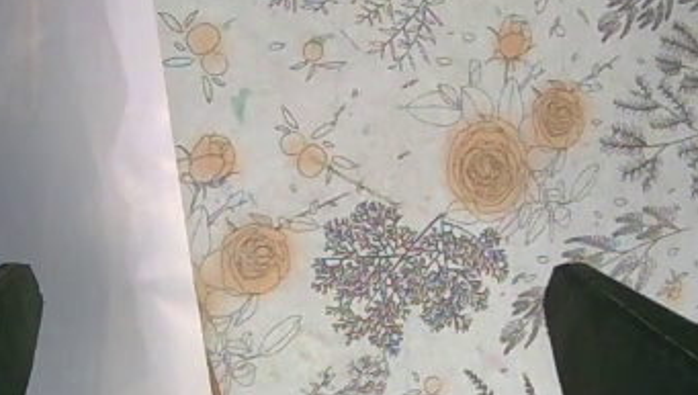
Depth to point (265, 93), please. (in cm) Reply in plain English.

The distance from the camera to point (265, 93) comes out to 32.6cm.

From the camera, how far is point (404, 232)? (in cm) Reply in plain English.

Point (404, 232) has a depth from the camera of 34.8cm.

Check whether the distance from the camera to point (625, 164) exceeds 58cm.

Nope.

Quick one: how much further out is point (520, 238) than point (678, 361)? (in cm) Reply in plain English.

The distance from the camera to point (520, 238) minus the distance to point (678, 361) comes out to 26.9cm.

how far apart point (678, 361) and point (625, 164)
(in cm) Reply in plain English.

Between point (678, 361) and point (625, 164), the distance is 30.5cm.

is point (82, 35) further away than 17cm from cam

Yep.

how far away is point (52, 246) from the camera in this shot
(in cm) Reply in plain English.

Seen from the camera, point (52, 246) lies at a depth of 29.1cm.

